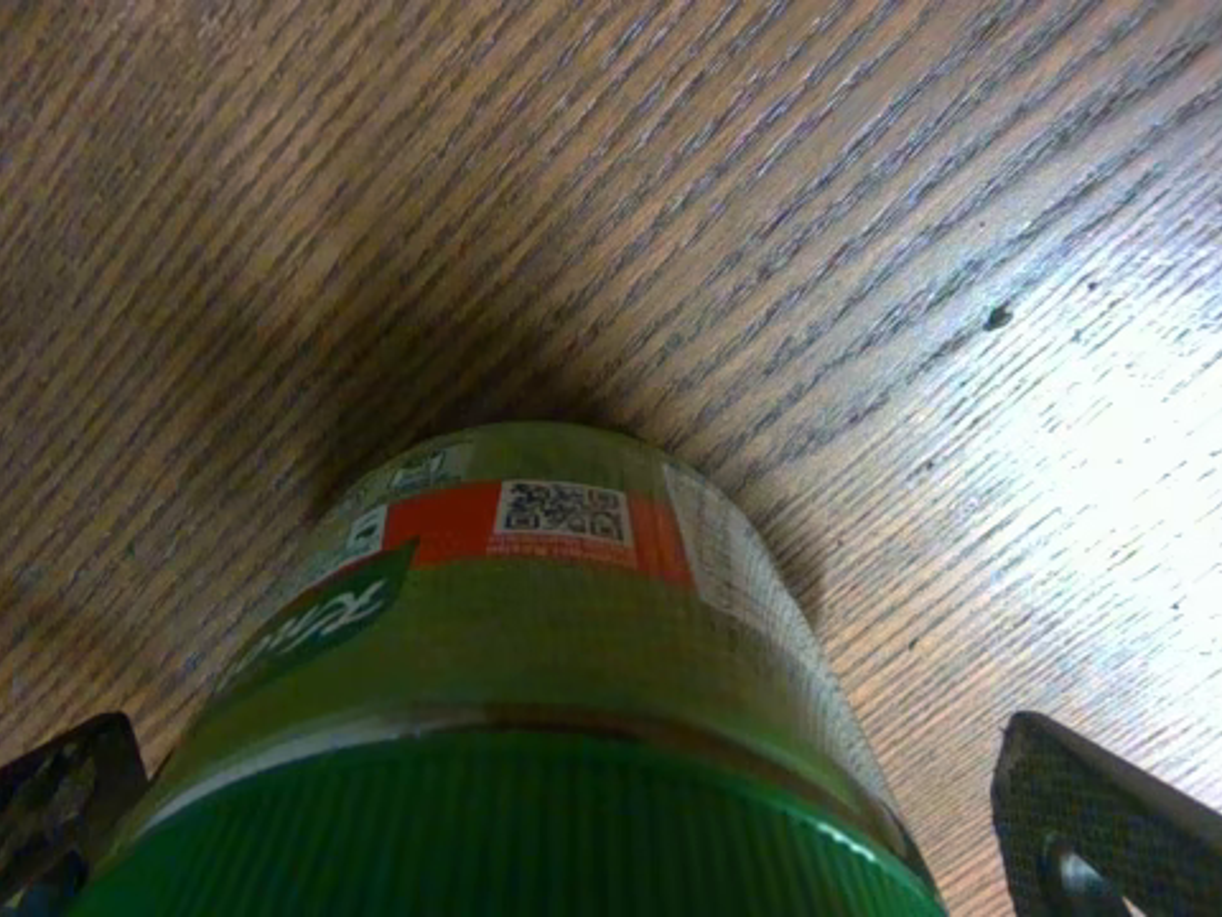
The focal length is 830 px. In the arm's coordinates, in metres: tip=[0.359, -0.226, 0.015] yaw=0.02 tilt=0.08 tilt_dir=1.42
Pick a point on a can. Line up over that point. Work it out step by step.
Can: at (523, 727)
Going straight down, the gripper lands at: (573, 640)
Offset right in the image ≈ -0.003 m
Offset up in the image ≈ 0.031 m (as if seen from straight overhead; perspective puts the point's pixel below the landing spot)
Image right, in the arm's axes = (cos(yaw), sin(yaw)) = (cos(0.02), sin(0.02)) = (1.000, 0.020)
Image up, in the arm's axes = (-sin(yaw), cos(yaw)) = (-0.020, 1.000)
Move = offset right × image right + offset up × image up = -0.003 × (1.000, 0.020) + 0.031 × (-0.020, 1.000) = (-0.004, 0.031) m
Goal = tip + move = (0.359, -0.226) + (-0.004, 0.031) = (0.355, -0.195) m
Distance to move = √((-0.004)² + 0.031²) = 0.031 m
Lined up to begin with (within 0.02 m)? 0.031 ≥ 0.02, so no
